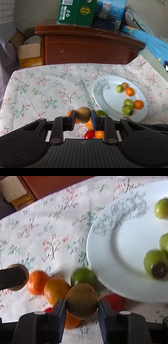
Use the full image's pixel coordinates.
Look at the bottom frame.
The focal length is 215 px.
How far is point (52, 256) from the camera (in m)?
0.32
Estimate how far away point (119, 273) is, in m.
0.23
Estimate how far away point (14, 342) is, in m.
0.07
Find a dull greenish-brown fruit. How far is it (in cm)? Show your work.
Position in the image: (81, 301)
Edge pixels: (79, 283), (85, 319)
Span in pixels = √((85 - 79)² + (319 - 283)²) = 36 px
Actual span ≈ 2.5 cm
Distance = focal length · actual span / span in pixels = 215 · 2.5 / 36 = 14.9 cm
